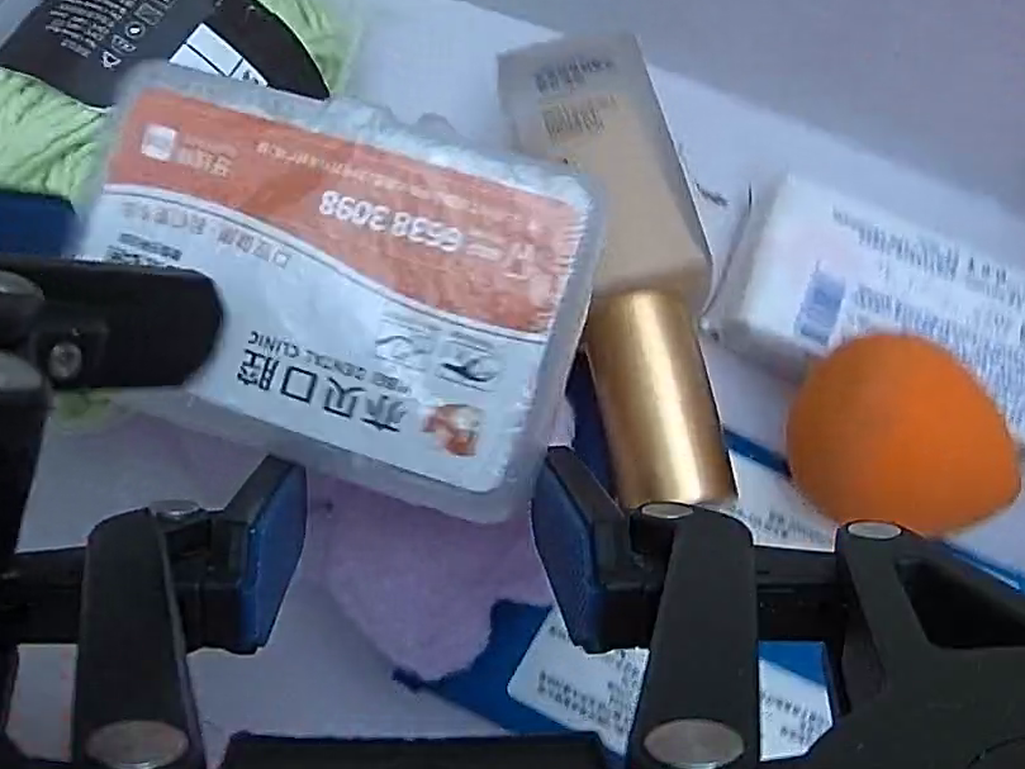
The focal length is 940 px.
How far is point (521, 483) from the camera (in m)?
0.141
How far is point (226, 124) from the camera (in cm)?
15.4
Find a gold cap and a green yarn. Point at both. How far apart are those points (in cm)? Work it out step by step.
Gold cap: at (668, 455), depth ≈ 16.7 cm
Green yarn: at (14, 129), depth ≈ 17.4 cm
Difference across the image ≈ 14.1 cm
Depth difference = 17.4 − 16.7 = 0.7 cm
Total distance = √(difference across the image² + depth difference²) = √(14.1² + 0.7²) = 14.1 cm
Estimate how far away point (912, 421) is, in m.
0.148
